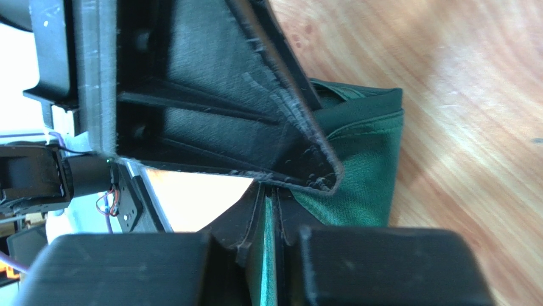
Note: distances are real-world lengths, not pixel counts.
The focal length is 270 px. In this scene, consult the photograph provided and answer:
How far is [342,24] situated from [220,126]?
0.103 meters

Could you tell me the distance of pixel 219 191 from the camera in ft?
0.839

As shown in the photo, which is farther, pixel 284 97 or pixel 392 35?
pixel 392 35

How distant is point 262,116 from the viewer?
91 mm

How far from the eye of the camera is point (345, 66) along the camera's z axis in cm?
15.4

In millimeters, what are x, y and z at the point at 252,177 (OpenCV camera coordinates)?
(-6, 9, 102)

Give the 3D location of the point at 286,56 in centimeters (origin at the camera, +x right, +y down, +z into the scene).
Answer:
(0.8, -4.2, 12.2)

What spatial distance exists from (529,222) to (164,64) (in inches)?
5.92

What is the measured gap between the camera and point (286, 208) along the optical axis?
98 mm

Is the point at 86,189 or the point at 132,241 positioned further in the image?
the point at 86,189

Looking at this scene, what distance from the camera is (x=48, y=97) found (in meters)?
0.083

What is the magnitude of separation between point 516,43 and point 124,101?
144mm

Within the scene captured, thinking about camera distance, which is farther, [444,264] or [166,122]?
[166,122]

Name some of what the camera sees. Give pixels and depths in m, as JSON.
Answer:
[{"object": "napkin", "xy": [363, 172], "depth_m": 0.145}]

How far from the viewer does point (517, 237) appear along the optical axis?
0.368ft

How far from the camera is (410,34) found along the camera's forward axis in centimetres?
12.9

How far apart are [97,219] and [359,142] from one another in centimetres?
59.1

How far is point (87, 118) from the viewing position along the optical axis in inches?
3.26
